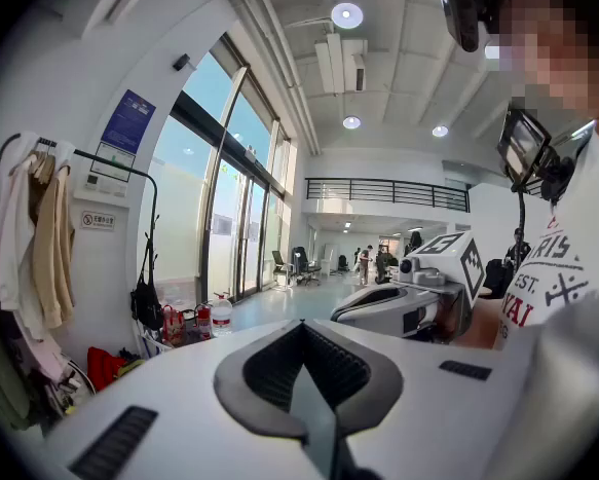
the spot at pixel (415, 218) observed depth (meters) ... 4.65
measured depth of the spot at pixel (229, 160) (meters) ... 2.25
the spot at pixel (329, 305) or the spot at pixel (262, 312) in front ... spot at pixel (262, 312)
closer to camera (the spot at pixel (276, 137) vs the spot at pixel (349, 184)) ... spot at pixel (276, 137)
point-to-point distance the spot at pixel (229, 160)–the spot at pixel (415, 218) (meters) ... 5.70
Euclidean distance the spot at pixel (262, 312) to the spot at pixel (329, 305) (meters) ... 1.30
